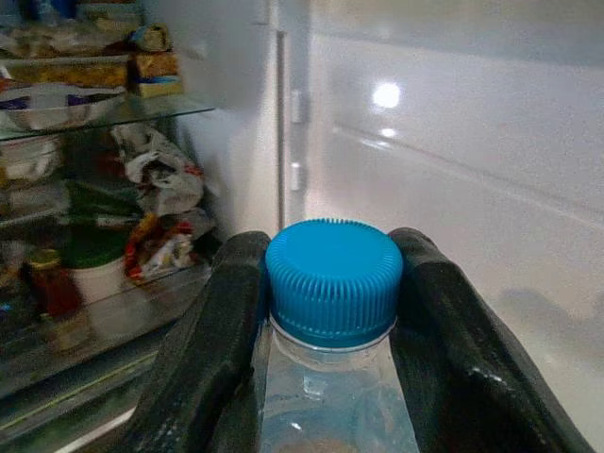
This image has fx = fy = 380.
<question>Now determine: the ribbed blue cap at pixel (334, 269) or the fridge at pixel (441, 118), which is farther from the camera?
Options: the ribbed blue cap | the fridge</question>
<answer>the fridge</answer>
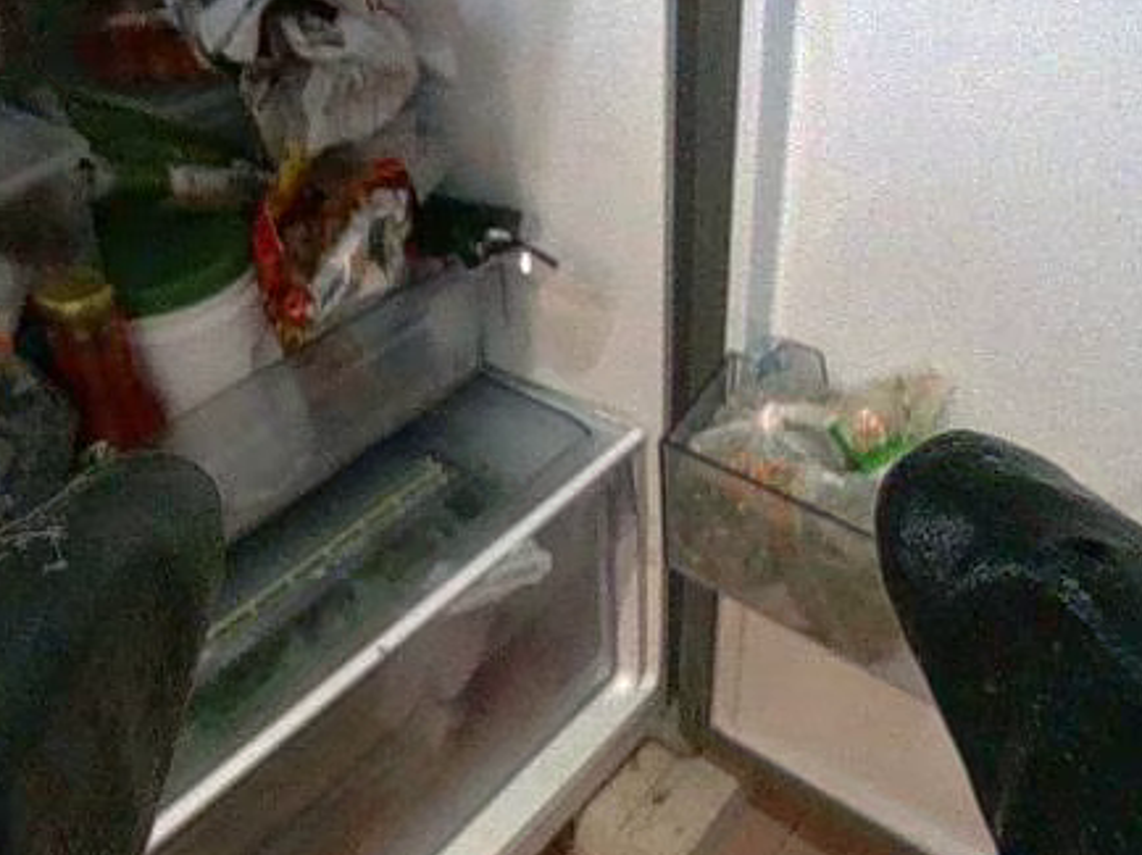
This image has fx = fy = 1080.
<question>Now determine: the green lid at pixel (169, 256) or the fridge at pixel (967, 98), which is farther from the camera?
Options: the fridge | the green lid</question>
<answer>the green lid</answer>
